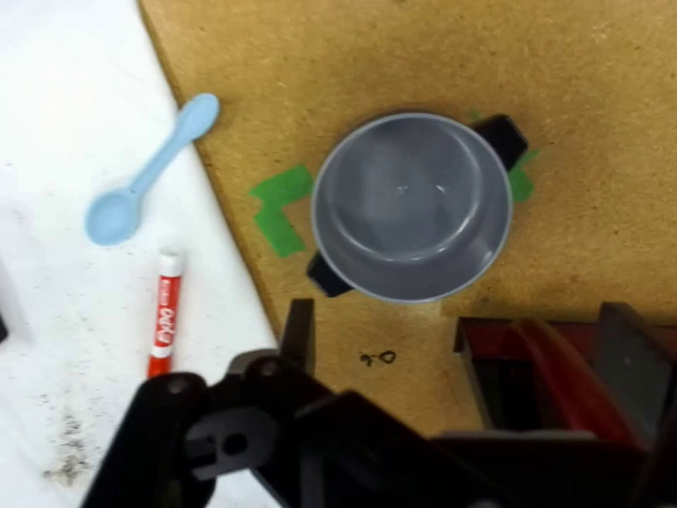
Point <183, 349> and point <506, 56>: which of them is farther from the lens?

point <183, 349>

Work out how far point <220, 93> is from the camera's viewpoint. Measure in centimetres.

35.2

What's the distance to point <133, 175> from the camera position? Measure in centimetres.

37.4

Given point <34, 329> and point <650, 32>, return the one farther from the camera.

point <34, 329>

